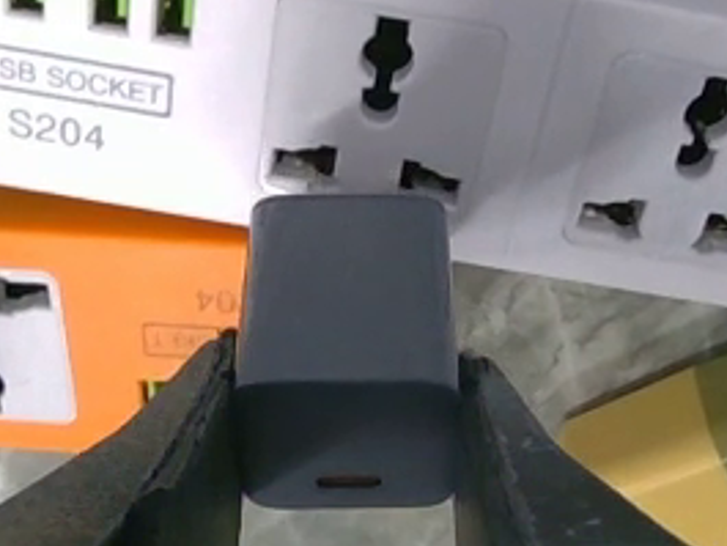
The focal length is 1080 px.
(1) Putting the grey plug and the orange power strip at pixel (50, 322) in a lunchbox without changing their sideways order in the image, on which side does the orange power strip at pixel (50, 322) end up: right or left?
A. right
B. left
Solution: B
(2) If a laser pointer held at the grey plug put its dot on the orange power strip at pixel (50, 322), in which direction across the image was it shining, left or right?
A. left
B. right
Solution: A
